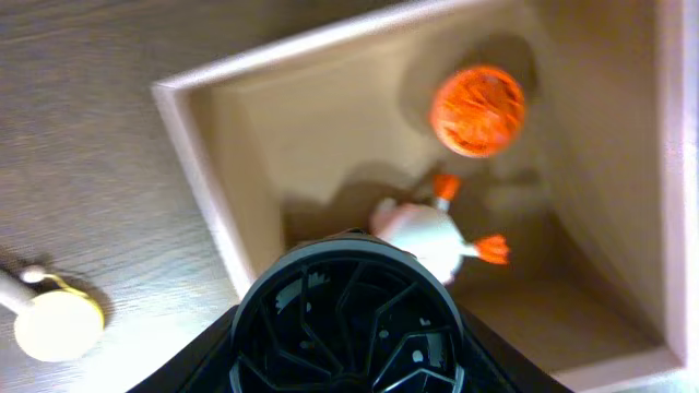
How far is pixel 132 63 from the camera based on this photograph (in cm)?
21.5

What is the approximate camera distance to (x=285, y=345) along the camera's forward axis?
0.082 meters

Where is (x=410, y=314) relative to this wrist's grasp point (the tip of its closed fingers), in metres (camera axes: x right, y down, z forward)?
(0.015, -0.006, -0.012)

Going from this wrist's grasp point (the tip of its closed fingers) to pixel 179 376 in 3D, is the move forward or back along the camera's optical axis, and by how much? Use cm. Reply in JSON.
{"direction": "back", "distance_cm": 3.6}

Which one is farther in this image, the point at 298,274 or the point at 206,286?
the point at 206,286

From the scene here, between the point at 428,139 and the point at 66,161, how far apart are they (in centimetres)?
23.8

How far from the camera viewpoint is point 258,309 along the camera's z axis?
83mm

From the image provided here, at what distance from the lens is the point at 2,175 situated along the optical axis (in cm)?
23.1

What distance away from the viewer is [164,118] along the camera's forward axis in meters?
0.224

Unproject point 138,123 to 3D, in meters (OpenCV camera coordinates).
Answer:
(-0.136, -0.047, 0.225)

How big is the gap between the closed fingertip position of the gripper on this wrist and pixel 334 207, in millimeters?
151

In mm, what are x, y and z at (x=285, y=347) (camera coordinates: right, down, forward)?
(-15, 35, 82)

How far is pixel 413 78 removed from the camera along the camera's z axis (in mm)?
221

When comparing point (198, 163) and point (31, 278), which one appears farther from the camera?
point (31, 278)

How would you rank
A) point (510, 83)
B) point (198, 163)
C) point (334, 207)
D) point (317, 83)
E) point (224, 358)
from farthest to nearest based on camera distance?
point (334, 207)
point (317, 83)
point (510, 83)
point (198, 163)
point (224, 358)

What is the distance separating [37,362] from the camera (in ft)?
0.893

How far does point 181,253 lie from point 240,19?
0.529 ft

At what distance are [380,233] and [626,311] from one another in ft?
0.489

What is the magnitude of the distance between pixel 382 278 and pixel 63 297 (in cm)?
27.1

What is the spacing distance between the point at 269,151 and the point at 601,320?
0.229 meters

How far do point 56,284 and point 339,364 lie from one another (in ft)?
0.897

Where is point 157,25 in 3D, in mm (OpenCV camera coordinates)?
(-115, -102, 209)

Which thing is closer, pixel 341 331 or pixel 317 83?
pixel 341 331

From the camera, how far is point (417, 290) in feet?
0.275

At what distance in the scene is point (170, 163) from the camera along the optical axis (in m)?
0.232

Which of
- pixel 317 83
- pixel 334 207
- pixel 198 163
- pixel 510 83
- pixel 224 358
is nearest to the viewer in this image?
pixel 224 358

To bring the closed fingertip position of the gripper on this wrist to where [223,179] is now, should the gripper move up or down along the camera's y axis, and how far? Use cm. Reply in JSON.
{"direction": "up", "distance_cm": 4.2}
